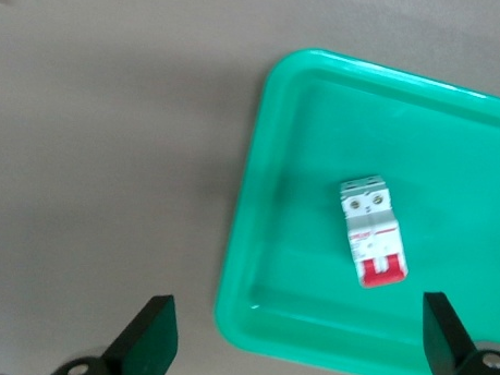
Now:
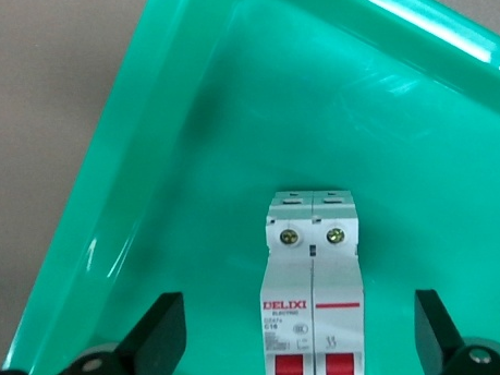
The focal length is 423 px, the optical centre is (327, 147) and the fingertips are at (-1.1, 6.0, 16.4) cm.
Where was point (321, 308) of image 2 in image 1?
[378, 234]
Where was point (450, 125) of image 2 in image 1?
[429, 128]
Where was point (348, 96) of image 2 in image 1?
[369, 123]
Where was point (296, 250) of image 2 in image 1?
[359, 210]
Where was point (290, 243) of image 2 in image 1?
[355, 208]
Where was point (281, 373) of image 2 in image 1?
[365, 268]
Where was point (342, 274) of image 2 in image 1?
[384, 217]
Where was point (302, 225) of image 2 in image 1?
[359, 197]
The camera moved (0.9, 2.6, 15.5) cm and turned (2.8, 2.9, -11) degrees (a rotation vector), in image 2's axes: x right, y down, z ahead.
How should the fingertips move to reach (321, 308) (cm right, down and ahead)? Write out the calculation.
Same point in image 1: (378, 234)
Lens distortion: small
With the camera's turn undone = (378, 234) rotated by (-2.8, -2.9, 11) degrees = (337, 261)
Shift in y = 261 - 308 = -47 px
Pixels from centre = 261 - 147 = 114 px
Depth = (focal length × move down - pixels from centre × move ahead) / shift = (423 × 2.6 - 114 × 15.5) / (-47) = (1099.8 - 1767) / (-47) = -667.2 / (-47) = 14.2 cm
Right of the camera = (x - centre x) × depth / focal length = (321 - 327) × 14.2 / 423 = -0.2 cm
Down from the camera = (y - centre y) × depth / focal length = (308 - 147) × 14.2 / 423 = 5.4 cm
Offset = (right, down, depth) - fingertips = (-0.2, 5.4, 14.2) - (-1.1, 6.0, 16.4) = (0.9, -0.6, -2.2) cm
Would closing now pinch that exact spot? yes
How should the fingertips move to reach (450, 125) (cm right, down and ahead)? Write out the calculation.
Same point in image 1: (429, 128)
Lens distortion: small
With the camera's turn undone = (429, 128) rotated by (-2.8, -2.9, 11) degrees = (406, 166)
Shift in x = 406 - 450 = -44 px
Pixels from centre = 406 - 327 = 79 px
Depth = (focal length × move right - pixels from centre × move ahead) / shift = (423 × 0.9 - 79 × 15.5) / (-44) = (380.7 - 1224.5) / (-44) = -843.8 / (-44) = 19.2 cm
Right of the camera = (x - centre x) × depth / focal length = (450 - 327) × 19.2 / 423 = 5.6 cm
Down from the camera = (y - centre y) × depth / focal length = (125 - 147) × 19.2 / 423 = -1.0 cm
Offset = (right, down, depth) - fingertips = (5.6, -1.0, 19.2) - (-1.1, 6.0, 16.4) = (6.7, -7.0, 2.8) cm
Would closing now pinch that exact spot? no
